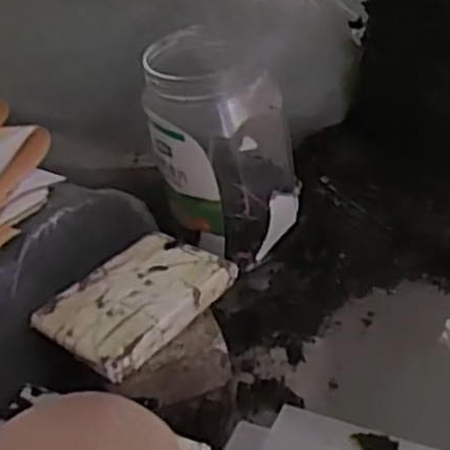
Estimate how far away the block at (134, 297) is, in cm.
66.4
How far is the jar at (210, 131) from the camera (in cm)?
75.4
